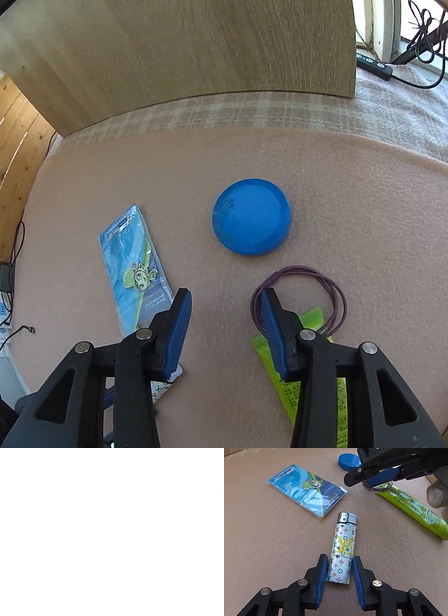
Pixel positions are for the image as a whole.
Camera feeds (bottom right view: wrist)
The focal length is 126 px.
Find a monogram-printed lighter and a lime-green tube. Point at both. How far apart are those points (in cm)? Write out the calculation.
Monogram-printed lighter: at (342, 549), depth: about 12.4 cm
Lime-green tube: at (417, 507), depth: about 17.8 cm
Gap across the image: about 13.6 cm
Depth gap = 17.8 - 12.4 = 5.4 cm
Distance = sqrt(gap across the image^2 + depth gap^2) = sqrt(13.6^2 + 5.4^2) = 14.6 cm
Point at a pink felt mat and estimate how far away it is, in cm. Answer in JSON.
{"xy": [237, 529], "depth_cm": 12.3}
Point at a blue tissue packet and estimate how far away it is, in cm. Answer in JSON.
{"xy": [308, 493], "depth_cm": 15.8}
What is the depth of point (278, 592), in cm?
7.0
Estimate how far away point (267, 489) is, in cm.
16.1
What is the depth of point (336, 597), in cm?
11.0
